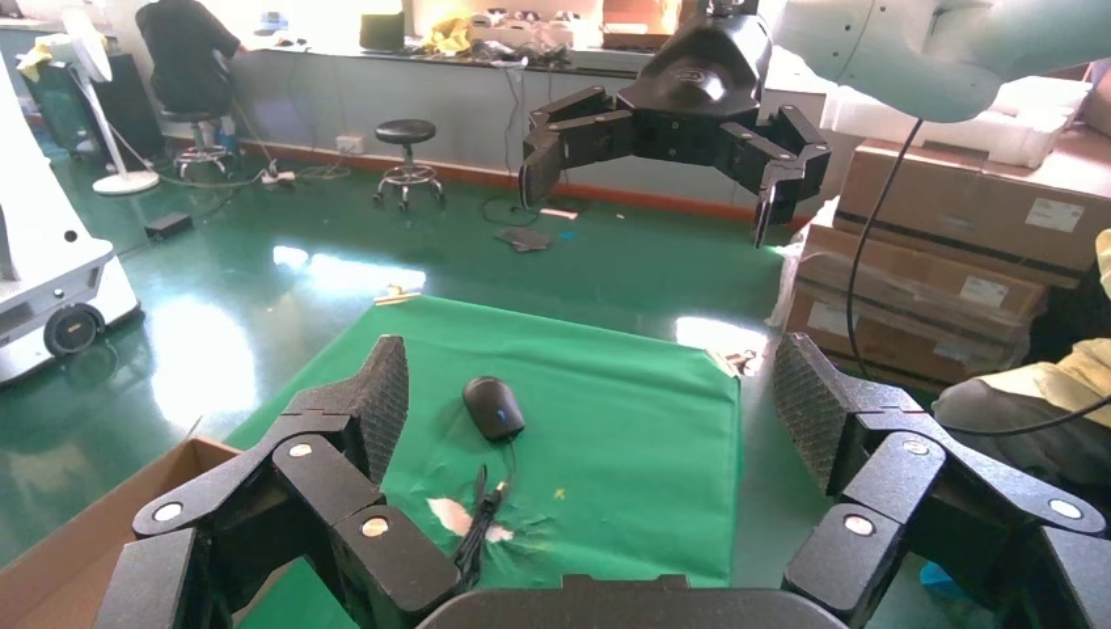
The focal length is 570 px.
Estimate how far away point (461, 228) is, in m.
2.96
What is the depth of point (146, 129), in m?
3.75
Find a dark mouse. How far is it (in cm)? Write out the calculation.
Pixel: (488, 393)
Endpoints: (472, 418), (514, 397)
Size in pixels = sqrt((514 - 472)**2 + (418 - 397)**2) = 47 px
True size ~ 5.8 cm
Depth = focal length * true size / size in pixels = 570 * 5.8 / 47 = 70.3 cm
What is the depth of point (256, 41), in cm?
336.9
